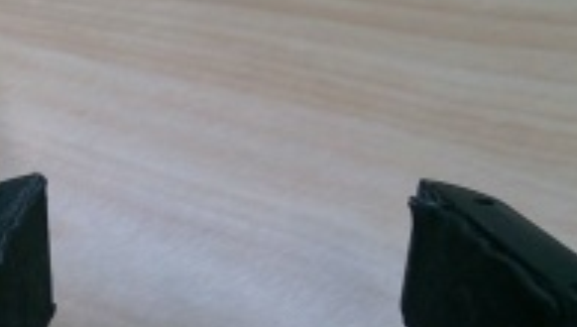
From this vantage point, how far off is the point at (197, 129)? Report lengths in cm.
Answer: Somewhere near 15.4 cm.
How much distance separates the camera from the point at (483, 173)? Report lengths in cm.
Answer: 15.4 cm.
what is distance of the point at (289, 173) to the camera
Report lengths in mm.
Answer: Around 149 mm.
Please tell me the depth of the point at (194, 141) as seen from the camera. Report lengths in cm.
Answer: It's roughly 15.2 cm from the lens.
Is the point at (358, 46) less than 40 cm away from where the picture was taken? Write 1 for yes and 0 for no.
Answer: 1
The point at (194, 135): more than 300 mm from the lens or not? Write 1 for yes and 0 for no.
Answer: 0
